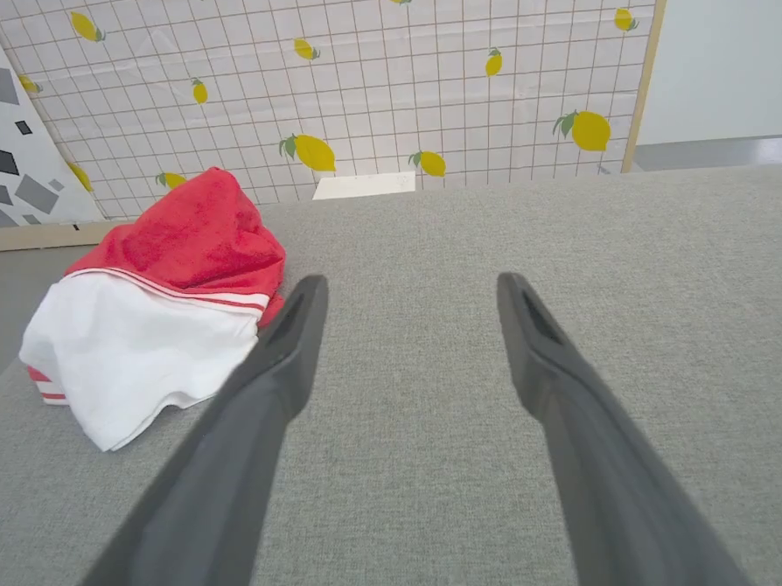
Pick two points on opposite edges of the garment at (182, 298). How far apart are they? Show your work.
Actual span ≈ 18.5 cm
Endpoints: (41, 393), (274, 238)
Apparent span = √((274 - 41)² + (393 - 238)²) = 280 px
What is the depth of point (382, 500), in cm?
20.0
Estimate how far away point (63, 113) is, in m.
0.908
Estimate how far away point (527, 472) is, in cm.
20.1
